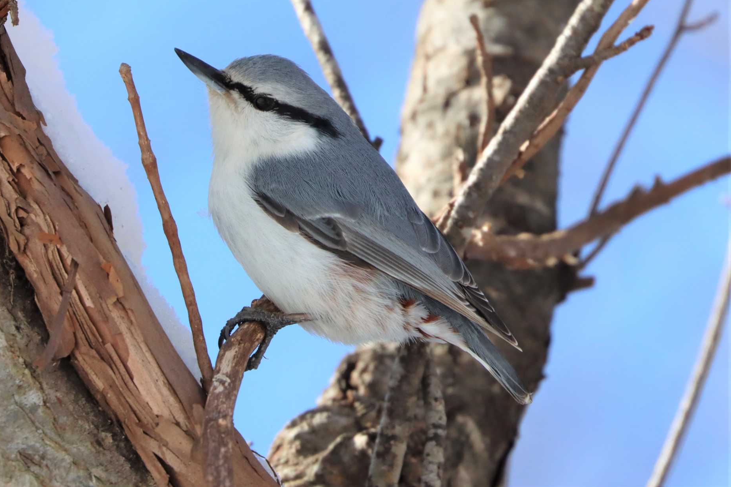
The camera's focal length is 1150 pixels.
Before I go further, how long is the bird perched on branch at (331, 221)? 129 mm.
